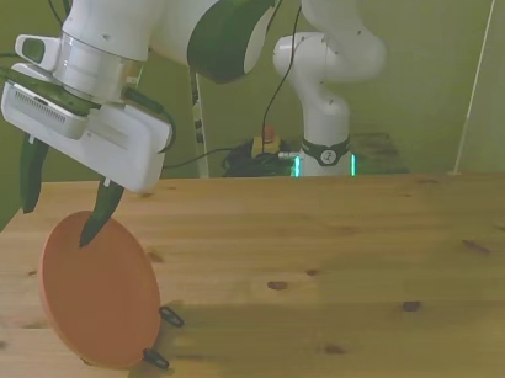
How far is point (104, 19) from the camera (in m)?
0.447
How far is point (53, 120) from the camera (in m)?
0.515
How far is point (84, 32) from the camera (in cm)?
45.1
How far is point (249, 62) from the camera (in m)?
0.529
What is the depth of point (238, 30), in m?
0.497
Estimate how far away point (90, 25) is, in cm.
45.0
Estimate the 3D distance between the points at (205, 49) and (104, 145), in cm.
14.7
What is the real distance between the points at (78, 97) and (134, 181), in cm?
10.1
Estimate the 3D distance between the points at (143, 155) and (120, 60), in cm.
9.5
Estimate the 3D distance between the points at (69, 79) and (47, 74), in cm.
4.5
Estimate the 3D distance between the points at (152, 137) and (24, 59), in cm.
16.6
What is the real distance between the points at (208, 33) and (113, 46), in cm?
9.9
